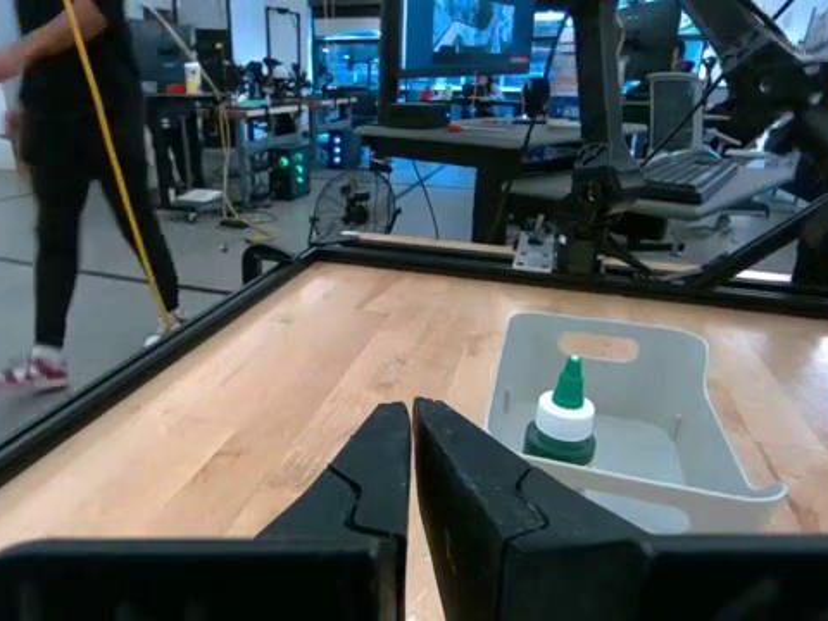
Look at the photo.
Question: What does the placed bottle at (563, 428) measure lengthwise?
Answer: 5.3 cm

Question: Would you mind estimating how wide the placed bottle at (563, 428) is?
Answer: 2.8 cm

